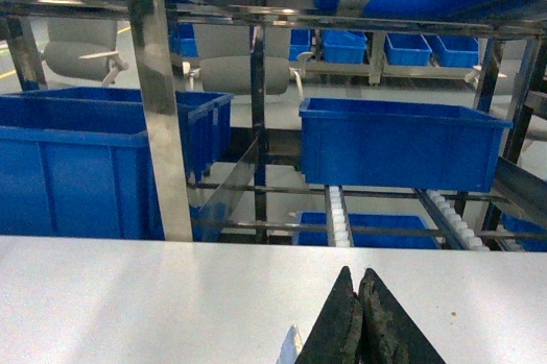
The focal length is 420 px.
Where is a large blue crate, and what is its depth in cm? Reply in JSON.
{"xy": [367, 143], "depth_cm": 92.8}
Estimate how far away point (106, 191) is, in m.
0.59
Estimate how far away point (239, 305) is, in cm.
45.2
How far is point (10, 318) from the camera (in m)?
0.42
